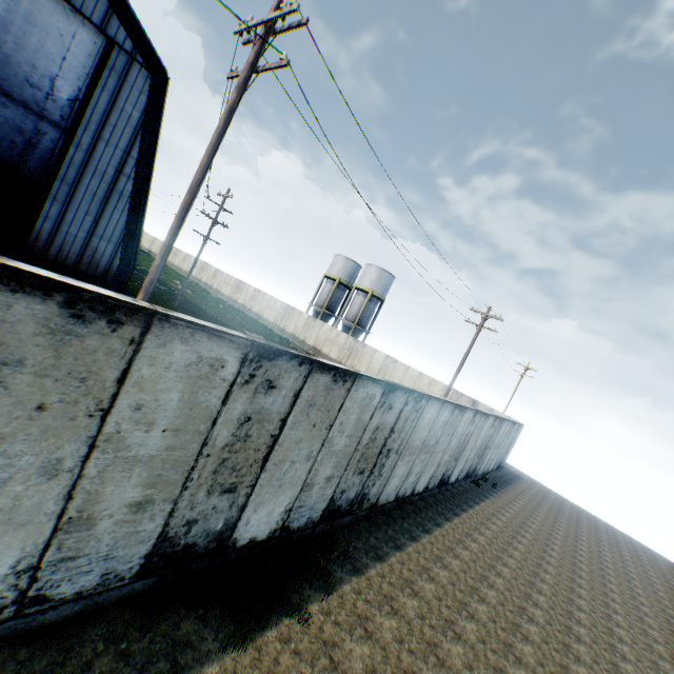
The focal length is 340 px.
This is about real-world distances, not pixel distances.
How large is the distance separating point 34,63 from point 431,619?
2285 centimetres

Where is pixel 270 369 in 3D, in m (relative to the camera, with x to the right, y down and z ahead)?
(-0.90, 0.43, 4.53)

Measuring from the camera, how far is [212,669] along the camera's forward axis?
410 centimetres

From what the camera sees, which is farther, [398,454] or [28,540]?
[398,454]

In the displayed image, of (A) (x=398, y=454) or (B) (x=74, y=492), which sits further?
(A) (x=398, y=454)

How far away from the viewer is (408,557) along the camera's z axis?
8336mm

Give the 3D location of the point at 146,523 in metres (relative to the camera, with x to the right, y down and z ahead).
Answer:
(-2.29, 2.25, 4.06)

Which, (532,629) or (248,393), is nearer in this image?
(248,393)

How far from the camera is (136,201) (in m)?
17.8

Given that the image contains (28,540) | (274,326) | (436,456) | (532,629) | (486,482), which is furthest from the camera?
(274,326)

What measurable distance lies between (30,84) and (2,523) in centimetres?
1867

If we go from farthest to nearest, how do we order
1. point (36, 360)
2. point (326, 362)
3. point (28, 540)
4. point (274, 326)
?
1. point (274, 326)
2. point (326, 362)
3. point (28, 540)
4. point (36, 360)

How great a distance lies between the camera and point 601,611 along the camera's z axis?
1049 centimetres

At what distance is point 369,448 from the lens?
297 inches

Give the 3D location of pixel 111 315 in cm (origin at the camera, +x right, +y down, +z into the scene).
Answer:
(-198, -19, 296)

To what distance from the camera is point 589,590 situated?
1157cm

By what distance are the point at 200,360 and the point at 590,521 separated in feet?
93.0

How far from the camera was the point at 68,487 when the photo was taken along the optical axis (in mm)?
3256

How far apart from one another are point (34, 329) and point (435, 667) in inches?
296

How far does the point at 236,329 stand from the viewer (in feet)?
88.9

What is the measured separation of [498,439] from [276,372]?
17549mm

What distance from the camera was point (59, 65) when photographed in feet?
46.2

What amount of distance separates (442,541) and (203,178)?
11511 millimetres
